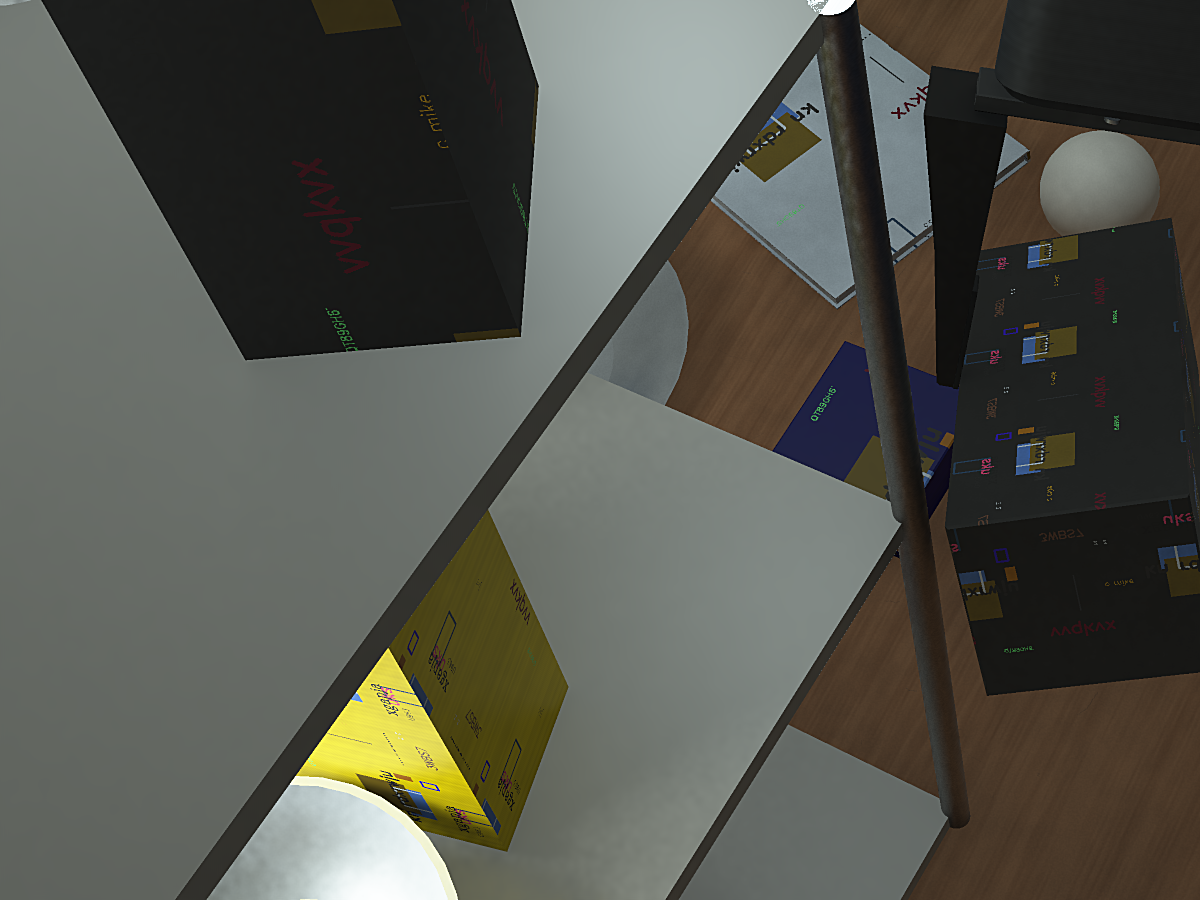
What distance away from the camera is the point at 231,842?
1.468ft

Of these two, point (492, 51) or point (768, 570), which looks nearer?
point (492, 51)

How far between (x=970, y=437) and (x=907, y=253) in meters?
0.382

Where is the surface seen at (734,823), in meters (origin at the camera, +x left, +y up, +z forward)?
(-0.058, -0.160, 0.944)

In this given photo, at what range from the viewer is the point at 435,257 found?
1.552ft

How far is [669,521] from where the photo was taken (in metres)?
0.748

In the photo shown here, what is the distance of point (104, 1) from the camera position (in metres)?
0.412

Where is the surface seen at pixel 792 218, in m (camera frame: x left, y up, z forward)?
(-0.098, 0.117, 1.119)

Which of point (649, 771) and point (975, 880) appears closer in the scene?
point (649, 771)

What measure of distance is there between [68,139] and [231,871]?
0.251 metres

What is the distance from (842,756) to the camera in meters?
0.951

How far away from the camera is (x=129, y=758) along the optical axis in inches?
18.00

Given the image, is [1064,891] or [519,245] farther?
[1064,891]

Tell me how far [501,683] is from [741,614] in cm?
9.9

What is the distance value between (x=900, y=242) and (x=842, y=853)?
12.78 inches

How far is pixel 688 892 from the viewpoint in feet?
3.055

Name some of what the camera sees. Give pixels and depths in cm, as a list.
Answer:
- ball (1098,184): 103.9 cm

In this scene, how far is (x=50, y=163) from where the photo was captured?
0.557 meters
